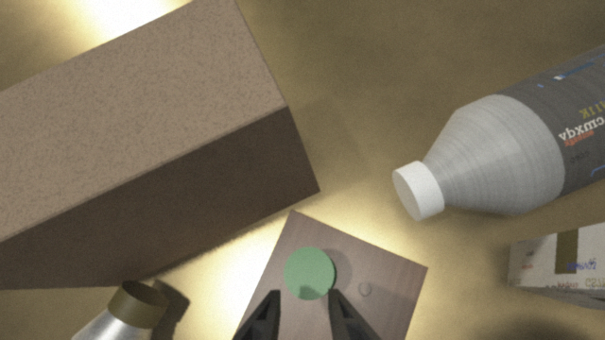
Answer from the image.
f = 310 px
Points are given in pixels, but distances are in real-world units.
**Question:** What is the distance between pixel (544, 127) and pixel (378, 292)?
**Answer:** 0.114 m

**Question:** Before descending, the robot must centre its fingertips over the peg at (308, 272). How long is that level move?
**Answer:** 0.011 m

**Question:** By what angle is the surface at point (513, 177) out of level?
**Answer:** 45 degrees

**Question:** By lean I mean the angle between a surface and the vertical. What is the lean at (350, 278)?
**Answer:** 90 degrees

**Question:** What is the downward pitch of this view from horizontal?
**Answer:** 69 degrees

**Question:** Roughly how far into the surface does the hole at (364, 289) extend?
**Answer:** 0.006 m

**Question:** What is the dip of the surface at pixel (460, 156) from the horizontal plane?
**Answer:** 33 degrees

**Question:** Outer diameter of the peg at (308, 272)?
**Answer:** 0.025 m

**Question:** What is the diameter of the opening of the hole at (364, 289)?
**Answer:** 0.007 m

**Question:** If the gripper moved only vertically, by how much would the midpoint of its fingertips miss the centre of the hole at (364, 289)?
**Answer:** 0.027 m

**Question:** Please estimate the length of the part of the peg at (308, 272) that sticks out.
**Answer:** 0.028 m

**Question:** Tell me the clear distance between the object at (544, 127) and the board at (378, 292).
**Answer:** 0.023 m

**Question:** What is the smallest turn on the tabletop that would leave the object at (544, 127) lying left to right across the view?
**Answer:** 22 degrees

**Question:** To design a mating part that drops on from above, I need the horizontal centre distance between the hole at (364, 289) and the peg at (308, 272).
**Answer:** 0.029 m

